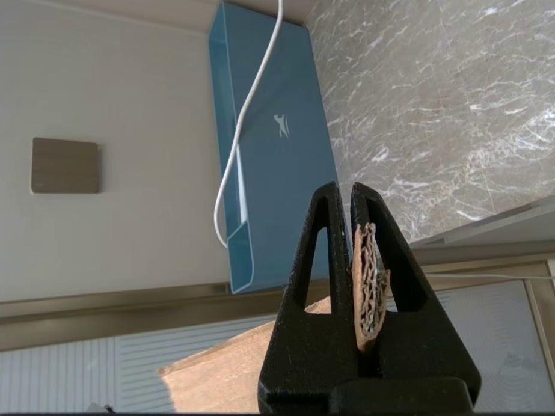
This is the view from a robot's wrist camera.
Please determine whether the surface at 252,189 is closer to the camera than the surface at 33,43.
Yes

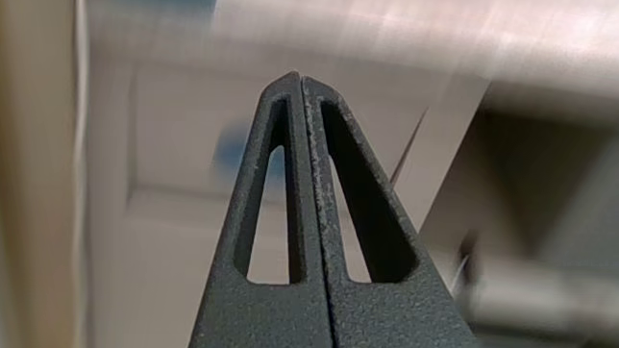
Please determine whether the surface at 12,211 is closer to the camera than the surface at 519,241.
Yes

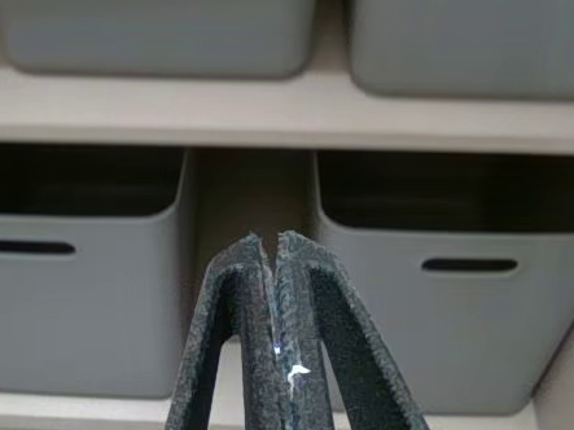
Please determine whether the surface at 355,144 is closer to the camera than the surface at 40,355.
Yes

